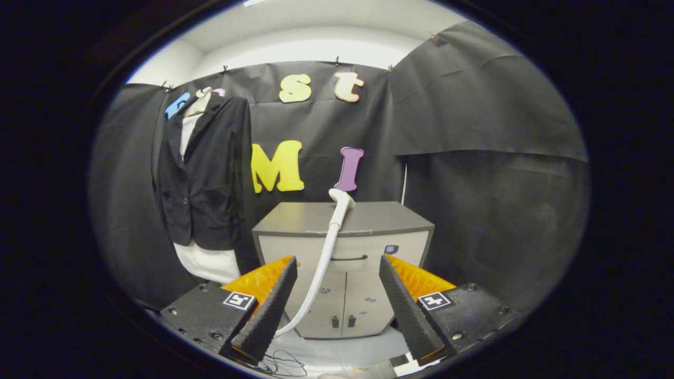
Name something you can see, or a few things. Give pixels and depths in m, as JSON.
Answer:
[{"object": "white shirt", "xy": [208, 263], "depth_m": 0.413}, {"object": "dark blazer", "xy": [202, 179], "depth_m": 0.407}, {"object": "dark handle", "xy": [349, 258], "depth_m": 0.451}, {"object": "grey cabinet", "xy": [379, 218], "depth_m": 0.523}]

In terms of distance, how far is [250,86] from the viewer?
76.6 cm

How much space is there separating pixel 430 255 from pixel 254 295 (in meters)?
0.801

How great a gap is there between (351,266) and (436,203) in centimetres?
47.2

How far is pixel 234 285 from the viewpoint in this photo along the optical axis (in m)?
0.079

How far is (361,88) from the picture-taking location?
84.1cm

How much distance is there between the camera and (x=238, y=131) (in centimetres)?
45.9

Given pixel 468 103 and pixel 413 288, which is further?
pixel 468 103

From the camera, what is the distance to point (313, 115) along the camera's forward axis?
86.5 cm

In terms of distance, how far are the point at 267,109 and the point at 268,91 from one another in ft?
0.521

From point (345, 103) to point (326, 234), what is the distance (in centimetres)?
83.8

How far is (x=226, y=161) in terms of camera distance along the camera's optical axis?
443 millimetres

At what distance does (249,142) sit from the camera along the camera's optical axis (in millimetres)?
511

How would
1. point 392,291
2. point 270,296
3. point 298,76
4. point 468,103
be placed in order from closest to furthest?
1. point 270,296
2. point 392,291
3. point 468,103
4. point 298,76

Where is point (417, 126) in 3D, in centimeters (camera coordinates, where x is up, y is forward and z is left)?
(34.5, 66.3, -34.6)

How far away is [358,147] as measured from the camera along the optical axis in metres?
0.924

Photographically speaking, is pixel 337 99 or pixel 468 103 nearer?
pixel 468 103

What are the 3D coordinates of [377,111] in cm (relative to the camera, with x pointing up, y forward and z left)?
(54.5, 87.8, -20.8)
